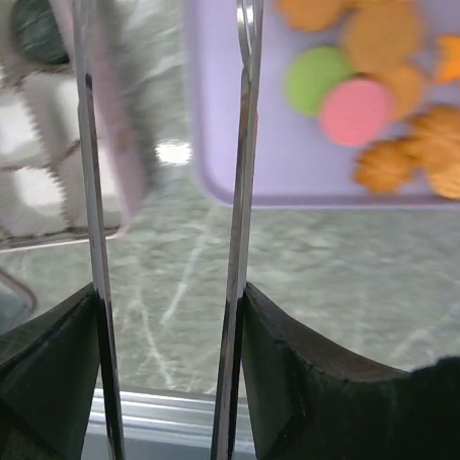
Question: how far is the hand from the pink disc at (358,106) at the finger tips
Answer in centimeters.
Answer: ~19.0cm.

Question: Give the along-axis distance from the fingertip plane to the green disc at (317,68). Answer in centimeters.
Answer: ~16.7cm.

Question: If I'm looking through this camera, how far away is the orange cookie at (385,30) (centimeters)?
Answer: ~22.6cm.

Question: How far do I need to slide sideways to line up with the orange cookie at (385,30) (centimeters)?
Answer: 11.9cm to the right.

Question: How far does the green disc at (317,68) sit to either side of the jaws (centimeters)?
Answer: 8.9cm to the right.

